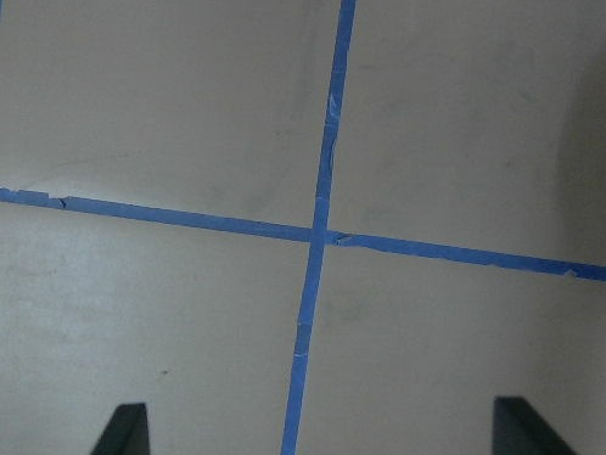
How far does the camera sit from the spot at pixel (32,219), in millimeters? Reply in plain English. The depth is 385 millimeters.
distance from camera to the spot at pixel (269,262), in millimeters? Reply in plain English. I'd say 393 millimeters.
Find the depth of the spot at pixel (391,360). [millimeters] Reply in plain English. 401 millimeters.
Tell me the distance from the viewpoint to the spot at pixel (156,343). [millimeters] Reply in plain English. It's about 394 millimeters away.
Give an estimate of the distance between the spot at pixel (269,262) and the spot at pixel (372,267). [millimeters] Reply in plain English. approx 72 millimeters
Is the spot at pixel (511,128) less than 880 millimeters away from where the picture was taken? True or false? true
